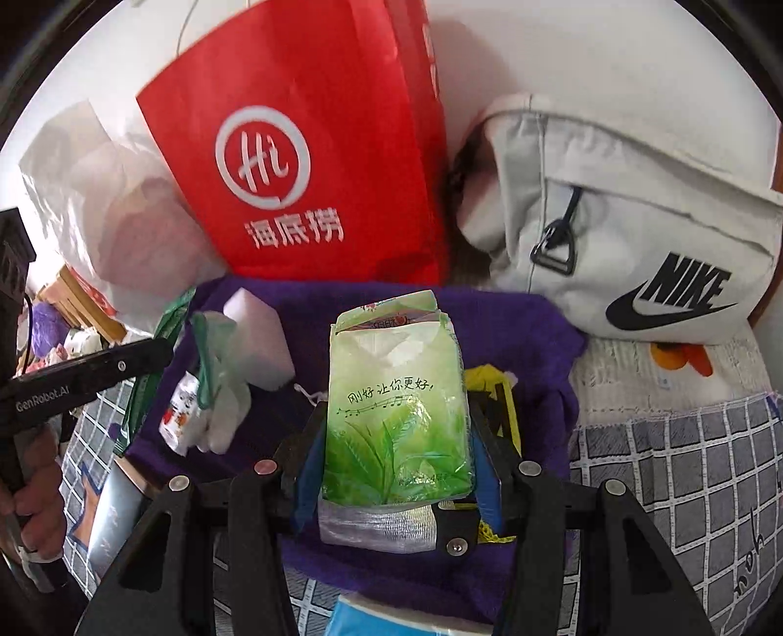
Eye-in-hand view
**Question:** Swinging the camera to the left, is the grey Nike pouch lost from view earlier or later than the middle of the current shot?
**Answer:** Earlier.

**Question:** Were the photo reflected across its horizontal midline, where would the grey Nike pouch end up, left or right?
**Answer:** Right.

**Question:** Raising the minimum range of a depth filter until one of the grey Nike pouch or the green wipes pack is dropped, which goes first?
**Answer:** The green wipes pack.

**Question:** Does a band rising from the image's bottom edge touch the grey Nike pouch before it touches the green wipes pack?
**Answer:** No.

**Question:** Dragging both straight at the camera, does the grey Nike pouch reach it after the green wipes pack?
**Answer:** Yes.

